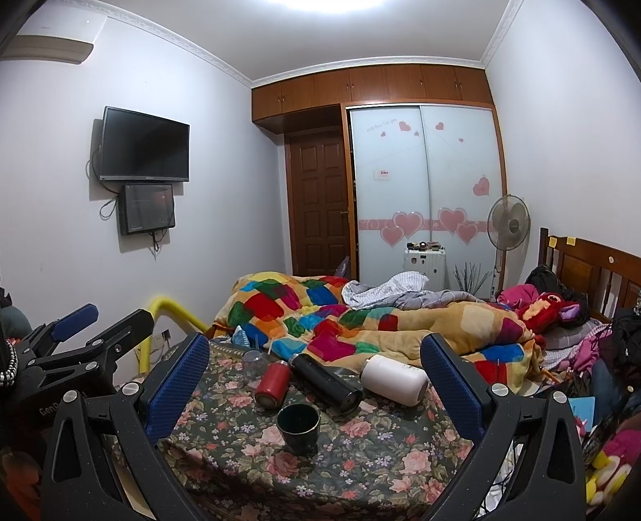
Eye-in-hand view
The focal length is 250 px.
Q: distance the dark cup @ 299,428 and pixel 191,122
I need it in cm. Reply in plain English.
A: It's about 207.0 centimetres.
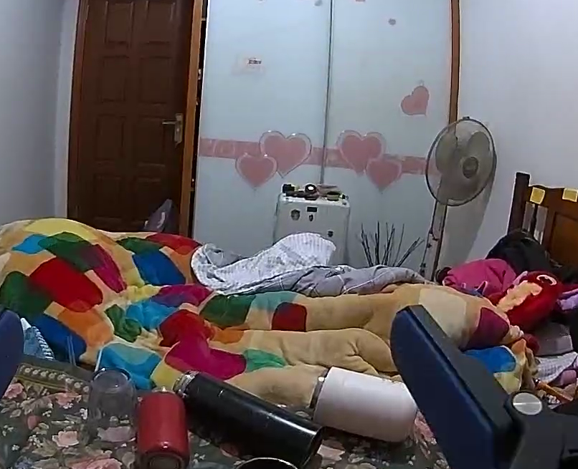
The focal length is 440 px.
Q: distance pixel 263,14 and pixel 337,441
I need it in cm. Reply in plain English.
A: It's about 223.0 centimetres.
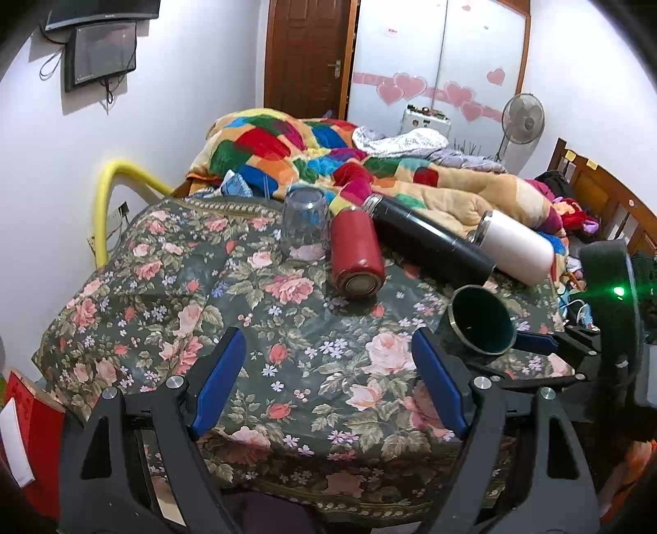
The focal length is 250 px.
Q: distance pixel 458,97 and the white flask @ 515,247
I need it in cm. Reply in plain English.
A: It's about 204.2 centimetres.
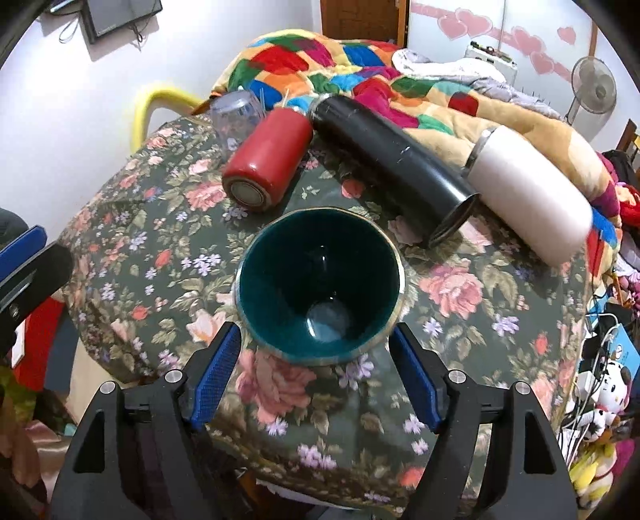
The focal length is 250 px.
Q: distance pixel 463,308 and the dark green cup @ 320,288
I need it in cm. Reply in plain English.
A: It's about 11.9 centimetres.
